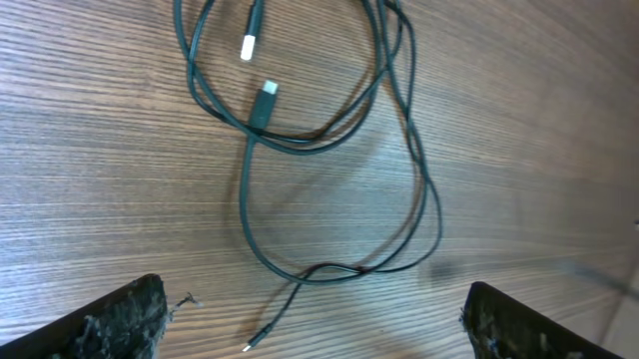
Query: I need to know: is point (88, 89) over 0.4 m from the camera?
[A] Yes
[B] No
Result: B
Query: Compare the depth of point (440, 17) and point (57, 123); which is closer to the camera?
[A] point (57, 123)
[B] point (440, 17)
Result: A
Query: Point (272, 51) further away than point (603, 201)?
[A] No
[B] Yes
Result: A
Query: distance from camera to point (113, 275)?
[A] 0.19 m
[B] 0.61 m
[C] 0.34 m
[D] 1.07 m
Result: A
